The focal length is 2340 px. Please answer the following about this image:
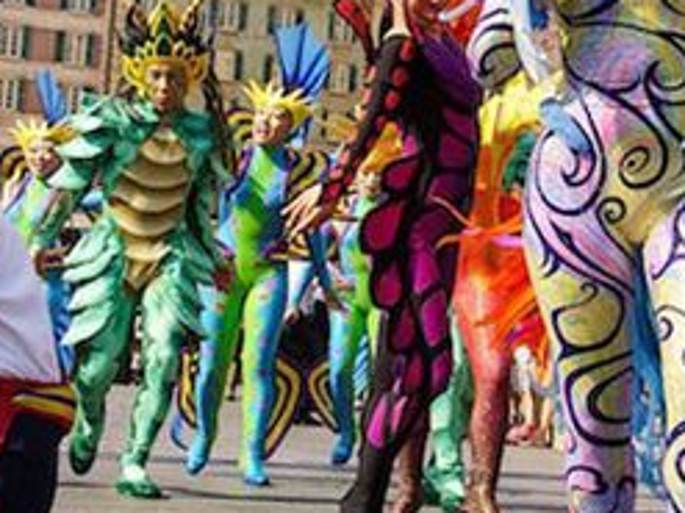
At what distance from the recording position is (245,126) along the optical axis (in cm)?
1172

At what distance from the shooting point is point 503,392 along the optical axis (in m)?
8.13

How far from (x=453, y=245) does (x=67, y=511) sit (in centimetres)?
215

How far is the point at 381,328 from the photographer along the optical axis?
8006 millimetres

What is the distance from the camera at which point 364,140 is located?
7.88m

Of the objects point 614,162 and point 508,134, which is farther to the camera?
point 508,134

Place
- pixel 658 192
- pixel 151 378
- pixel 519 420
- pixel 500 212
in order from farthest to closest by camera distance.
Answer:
pixel 519 420 → pixel 151 378 → pixel 500 212 → pixel 658 192

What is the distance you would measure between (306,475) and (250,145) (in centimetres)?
211

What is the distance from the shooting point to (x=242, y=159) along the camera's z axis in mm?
11692

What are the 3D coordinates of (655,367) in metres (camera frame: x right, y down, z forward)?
(0.70, 0.25, 5.21)

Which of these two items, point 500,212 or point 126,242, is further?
point 126,242

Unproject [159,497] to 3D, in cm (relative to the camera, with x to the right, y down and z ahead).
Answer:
(-79, 105, 1024)

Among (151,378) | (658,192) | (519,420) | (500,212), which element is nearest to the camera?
(658,192)

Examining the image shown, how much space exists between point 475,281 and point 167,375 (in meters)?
3.94

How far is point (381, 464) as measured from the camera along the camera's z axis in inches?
298

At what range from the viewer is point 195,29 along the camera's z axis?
1091cm

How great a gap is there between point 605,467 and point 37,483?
1229 millimetres

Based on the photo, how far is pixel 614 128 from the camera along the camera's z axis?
5.02m

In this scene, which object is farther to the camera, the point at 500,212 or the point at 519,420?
the point at 519,420

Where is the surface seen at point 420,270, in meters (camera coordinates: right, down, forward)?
(0.26, 0.05, 7.91)

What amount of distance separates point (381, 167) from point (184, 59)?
9.27 feet

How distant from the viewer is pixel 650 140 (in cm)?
499

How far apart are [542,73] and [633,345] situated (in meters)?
0.63
